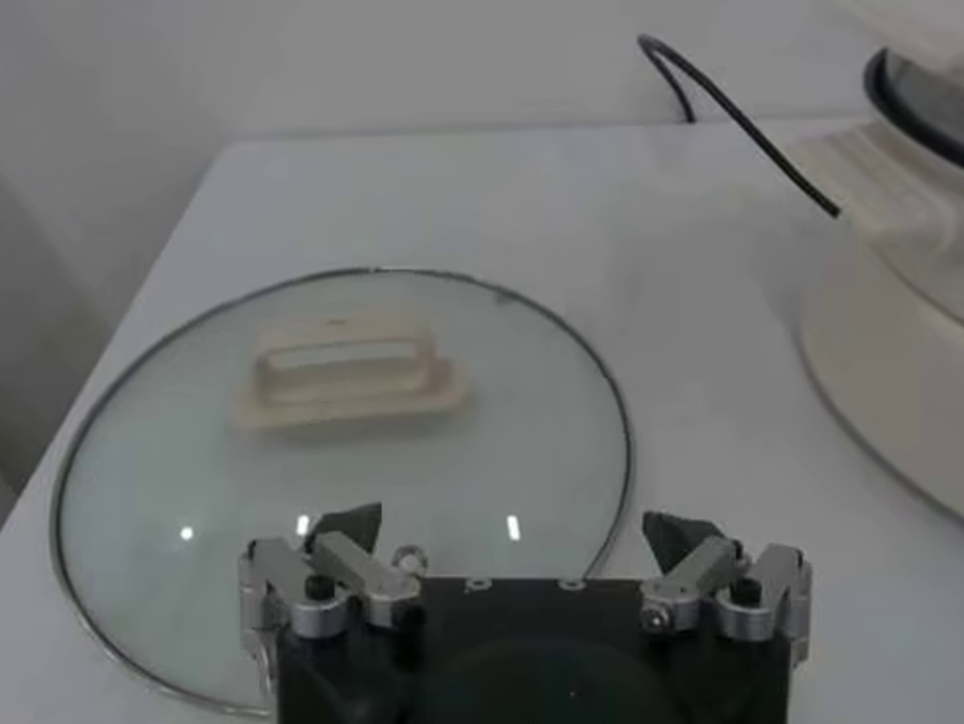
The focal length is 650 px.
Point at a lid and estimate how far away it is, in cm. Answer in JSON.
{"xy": [496, 471], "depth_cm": 31.0}
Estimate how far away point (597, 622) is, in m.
0.14
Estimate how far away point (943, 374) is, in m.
0.27
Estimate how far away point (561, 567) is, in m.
0.27
